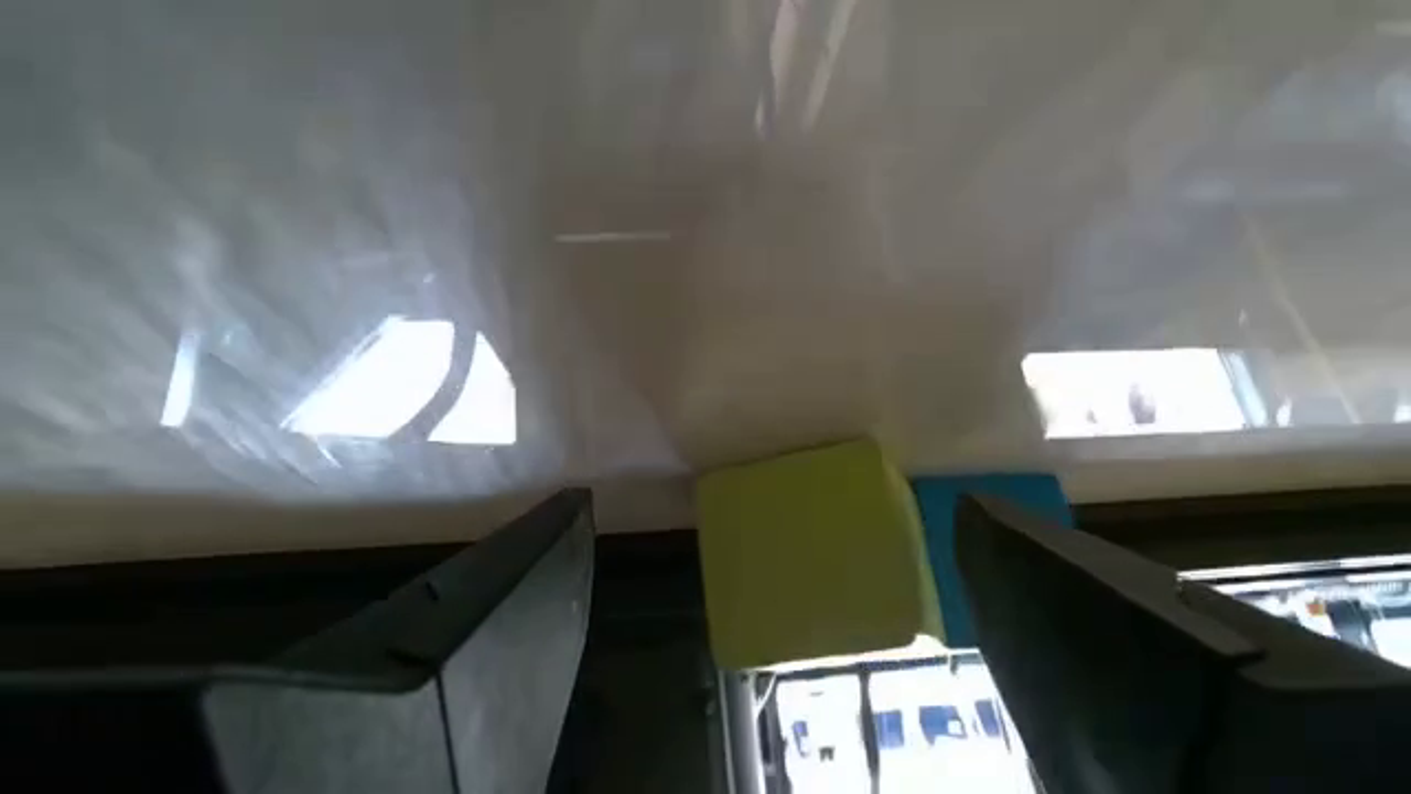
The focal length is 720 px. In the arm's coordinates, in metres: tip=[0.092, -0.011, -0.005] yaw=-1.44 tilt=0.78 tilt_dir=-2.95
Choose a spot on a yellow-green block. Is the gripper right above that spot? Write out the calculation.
Yellow-green block: at (816, 554)
Going straight down, the gripper lands at: (765, 448)
Offset right in the image ≈ 0.006 m
Offset up in the image ≈ -0.006 m
Image right, in the arm's axes = (cos(yaw), sin(yaw)) = (cos(-1.44), sin(-1.44)) = (0.130, -0.991)
Image up, in the arm's axes = (-sin(yaw), cos(yaw)) = (0.991, 0.130)
Move = offset right · image right + offset up · image up = 0.006 · (0.130, -0.991) + (-0.006) · (0.991, 0.130) = (-0.005, -0.007) m
Goal = tip + move = (0.092, -0.011) + (-0.005, -0.007) = (0.087, -0.018) m
Distance to move = √((-0.005)² + (-0.007)²) = 0.009 m
Lined up (within 0.02 m)? 0.009 < 0.02, so yes
